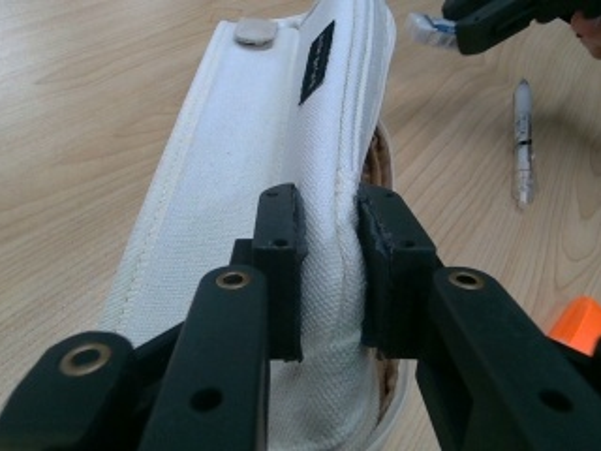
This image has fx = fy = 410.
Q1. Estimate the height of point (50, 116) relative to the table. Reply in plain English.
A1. Its height is 0.000 m.

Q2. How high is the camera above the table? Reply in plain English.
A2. The camera is at 0.171 m.

